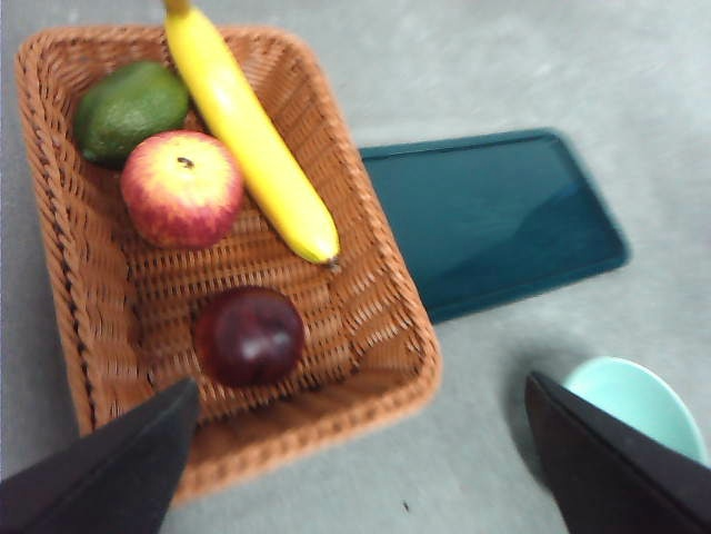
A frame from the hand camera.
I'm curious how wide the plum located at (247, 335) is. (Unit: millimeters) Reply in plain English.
A gripper closing on the plum located at (247, 335) needs an opening of about 60 mm.

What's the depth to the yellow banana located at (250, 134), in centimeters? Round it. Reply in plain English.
From the viewpoint of this photo, the yellow banana located at (250, 134) is 34 cm away.

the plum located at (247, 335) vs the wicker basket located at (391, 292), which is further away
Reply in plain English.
Of the plum located at (247, 335) and the wicker basket located at (391, 292), the one sitting further away is the wicker basket.

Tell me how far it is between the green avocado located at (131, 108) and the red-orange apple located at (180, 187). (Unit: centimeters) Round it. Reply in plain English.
Straight-line distance, the green avocado located at (131, 108) to the red-orange apple located at (180, 187): 7 cm.

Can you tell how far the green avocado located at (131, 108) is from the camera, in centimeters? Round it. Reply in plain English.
The distance from the camera to the green avocado located at (131, 108) is 31 cm.

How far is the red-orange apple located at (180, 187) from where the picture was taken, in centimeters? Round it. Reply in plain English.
The camera is separated from the red-orange apple located at (180, 187) by 29 cm.

